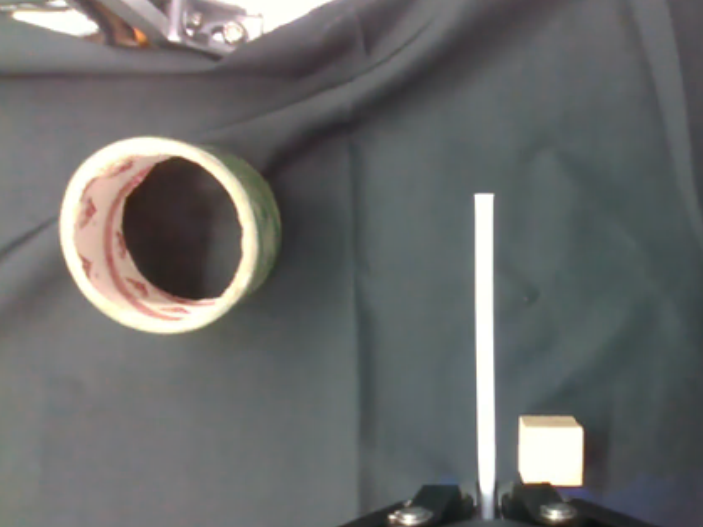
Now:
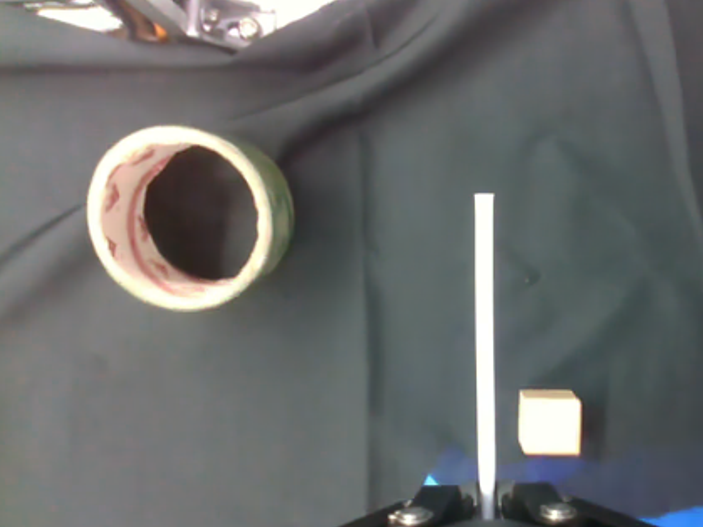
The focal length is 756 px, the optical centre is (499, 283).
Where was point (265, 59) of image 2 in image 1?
[251, 65]
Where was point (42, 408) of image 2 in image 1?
[13, 433]
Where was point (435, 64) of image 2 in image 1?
[430, 72]
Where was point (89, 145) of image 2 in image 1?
[64, 156]
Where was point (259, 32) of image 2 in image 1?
[245, 37]
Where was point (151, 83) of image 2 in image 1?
[131, 90]
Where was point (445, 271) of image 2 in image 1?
[440, 288]
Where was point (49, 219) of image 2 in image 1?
[21, 233]
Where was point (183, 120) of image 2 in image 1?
[163, 130]
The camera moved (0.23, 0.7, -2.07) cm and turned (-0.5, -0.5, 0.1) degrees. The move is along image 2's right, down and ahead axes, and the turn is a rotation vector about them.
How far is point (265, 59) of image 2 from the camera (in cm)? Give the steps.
Same point in image 1: (251, 65)
Lens distortion: small
Without the rotation = (251, 65) rotated by (0.5, 0.5, -0.1) degrees = (257, 59)
Disparity in x = 257 − 265 = -8 px, too small to triangulate
Depth by eye ≈ 42.2 cm
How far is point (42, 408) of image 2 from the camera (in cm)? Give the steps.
Same point in image 1: (13, 433)
Lens distortion: small
Without the rotation = (13, 433) rotated by (0.5, 0.5, -0.1) degrees = (23, 426)
Disparity in x = 23 − 42 = -19 px
Pixels from centre = 23 − 499 = -476 px
Depth = (focal length × move right − pixels from centre × move ahead) / disparity = (756 × 0.23 − (-476) × (-2.07)) / (-19) = (173.88 − 985.32) / (-19) = -811.44 / (-19) = 42.7 cm
